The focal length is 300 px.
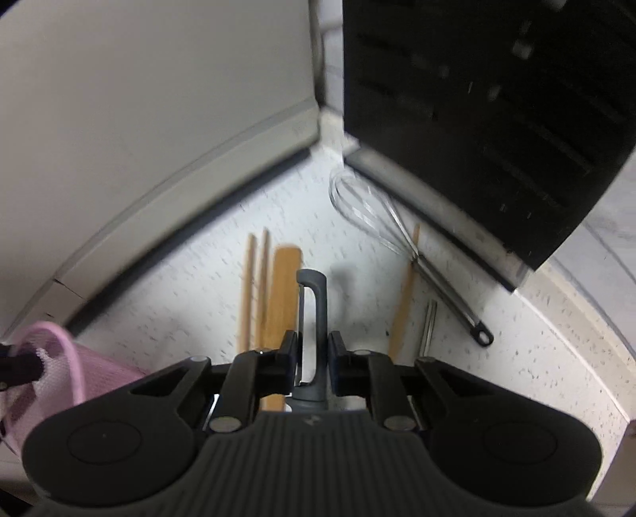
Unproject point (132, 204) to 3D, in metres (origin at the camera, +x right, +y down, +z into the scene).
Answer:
(-0.138, -0.048, 0.188)

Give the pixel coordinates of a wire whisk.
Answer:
(382, 222)

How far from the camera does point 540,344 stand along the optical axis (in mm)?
183

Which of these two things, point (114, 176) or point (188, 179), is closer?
point (114, 176)

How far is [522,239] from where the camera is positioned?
13.3 centimetres

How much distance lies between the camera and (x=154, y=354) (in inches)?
7.89

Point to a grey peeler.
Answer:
(314, 318)

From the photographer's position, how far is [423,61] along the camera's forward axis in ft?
0.367

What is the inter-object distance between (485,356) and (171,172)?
10.63 inches

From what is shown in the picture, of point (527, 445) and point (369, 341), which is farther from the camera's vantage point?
point (369, 341)

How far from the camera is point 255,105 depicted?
208 millimetres

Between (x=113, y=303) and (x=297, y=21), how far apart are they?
285 mm

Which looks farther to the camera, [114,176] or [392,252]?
[392,252]

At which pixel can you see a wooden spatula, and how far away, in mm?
(284, 293), 219 mm

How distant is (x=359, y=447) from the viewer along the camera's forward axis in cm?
4.8

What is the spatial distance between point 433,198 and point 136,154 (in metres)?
0.209

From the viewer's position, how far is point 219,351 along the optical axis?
0.201 m

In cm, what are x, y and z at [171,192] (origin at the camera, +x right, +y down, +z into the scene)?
(-11.4, -6.0, 20.9)

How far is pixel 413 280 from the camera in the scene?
219 mm

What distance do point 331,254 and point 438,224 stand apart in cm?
8.7
